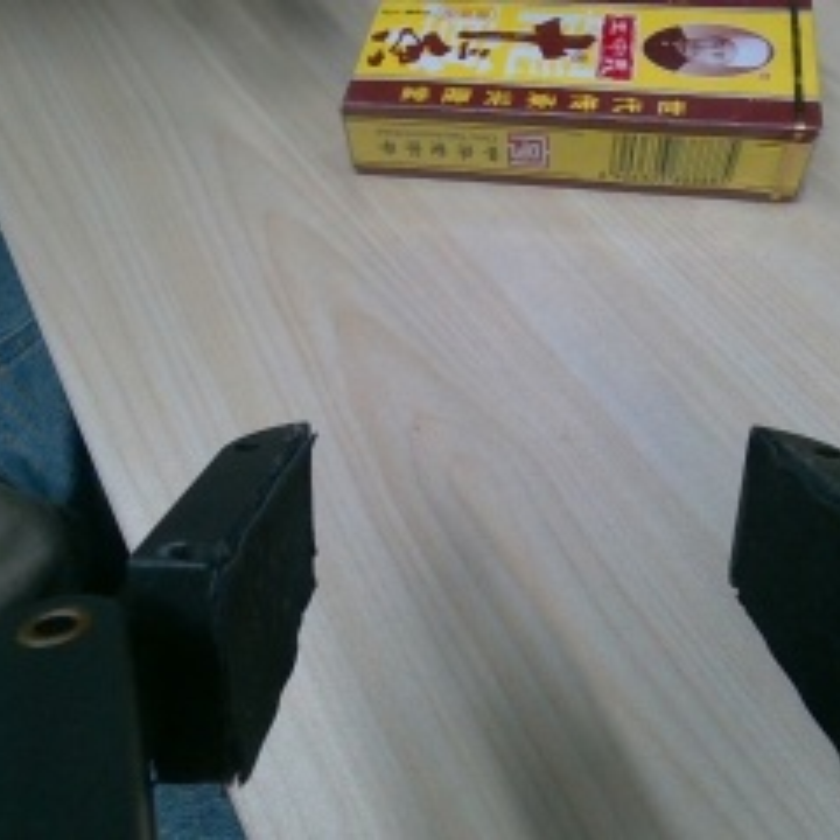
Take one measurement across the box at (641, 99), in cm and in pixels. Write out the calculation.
Real span ≈ 11.9 cm
Opposite edges: (344, 99), (817, 99)
Apparent span = 817 - 344 = 473 px
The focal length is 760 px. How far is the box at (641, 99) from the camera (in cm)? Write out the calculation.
Depth = focal length · real span / apparent span = 760 · 11.9 / 473 = 19.1 cm
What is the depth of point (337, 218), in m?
0.211
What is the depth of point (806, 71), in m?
0.191
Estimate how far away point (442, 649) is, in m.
0.150
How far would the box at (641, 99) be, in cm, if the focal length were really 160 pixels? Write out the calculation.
Depth = focal length · real span / apparent span = 160 · 11.9 / 473 = 4.0 cm
